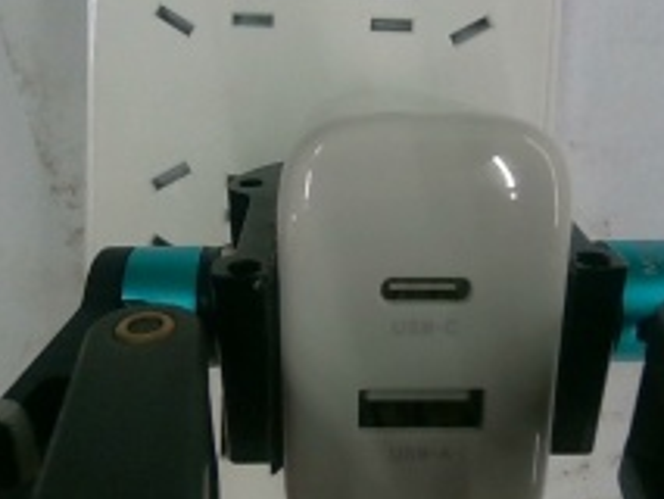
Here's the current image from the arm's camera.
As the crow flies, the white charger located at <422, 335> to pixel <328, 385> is 0.5 inches.
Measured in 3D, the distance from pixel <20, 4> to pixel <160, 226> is 2.7 inches.
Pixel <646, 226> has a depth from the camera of 6.0 inches.
